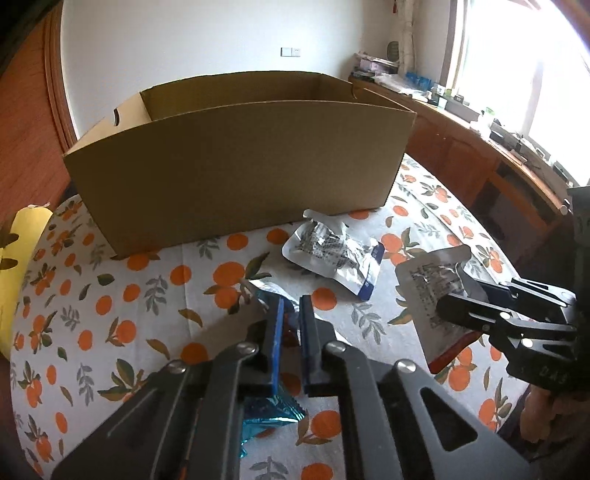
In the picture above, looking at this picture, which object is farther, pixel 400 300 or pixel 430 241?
pixel 430 241

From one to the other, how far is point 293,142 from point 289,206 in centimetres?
6.7

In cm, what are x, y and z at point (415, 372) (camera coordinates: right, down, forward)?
(4.2, 4.4, 6.0)

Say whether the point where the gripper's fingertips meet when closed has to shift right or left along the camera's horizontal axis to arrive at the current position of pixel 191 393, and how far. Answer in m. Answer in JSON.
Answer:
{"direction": "left", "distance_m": 0.035}

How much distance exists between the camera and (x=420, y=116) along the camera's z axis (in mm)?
1160

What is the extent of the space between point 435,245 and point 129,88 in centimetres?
210.8

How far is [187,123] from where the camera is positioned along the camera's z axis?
11.8cm

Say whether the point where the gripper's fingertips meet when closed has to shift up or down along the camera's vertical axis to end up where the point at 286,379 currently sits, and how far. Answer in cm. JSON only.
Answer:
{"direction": "down", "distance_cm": 5.5}

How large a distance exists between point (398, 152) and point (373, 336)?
0.172 metres

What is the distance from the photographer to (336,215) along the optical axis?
242 mm

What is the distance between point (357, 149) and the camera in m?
0.180

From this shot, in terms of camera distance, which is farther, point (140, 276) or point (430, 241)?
point (430, 241)

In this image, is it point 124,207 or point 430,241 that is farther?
point 430,241

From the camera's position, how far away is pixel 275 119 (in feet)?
0.451

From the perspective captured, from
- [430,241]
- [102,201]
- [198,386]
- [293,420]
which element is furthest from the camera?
[430,241]

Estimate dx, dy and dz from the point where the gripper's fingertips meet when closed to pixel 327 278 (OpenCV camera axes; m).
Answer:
(0.029, -0.007, 0.059)

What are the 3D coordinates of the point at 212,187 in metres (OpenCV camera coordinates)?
(-0.063, -0.045, 0.165)

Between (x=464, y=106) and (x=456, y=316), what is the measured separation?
1.808 meters

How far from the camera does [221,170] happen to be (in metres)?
0.156

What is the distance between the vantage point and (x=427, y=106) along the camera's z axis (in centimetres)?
106.8

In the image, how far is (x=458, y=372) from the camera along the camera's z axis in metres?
0.130

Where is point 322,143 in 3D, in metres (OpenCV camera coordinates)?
(0.023, -0.080, 0.165)

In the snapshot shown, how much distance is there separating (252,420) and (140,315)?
12.1 cm

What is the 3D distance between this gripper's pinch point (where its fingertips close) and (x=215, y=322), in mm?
67

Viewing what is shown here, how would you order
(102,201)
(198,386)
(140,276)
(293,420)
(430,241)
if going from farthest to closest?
(430,241)
(140,276)
(102,201)
(293,420)
(198,386)

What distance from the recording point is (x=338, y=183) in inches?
8.06

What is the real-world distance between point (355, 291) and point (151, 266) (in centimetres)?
18.4
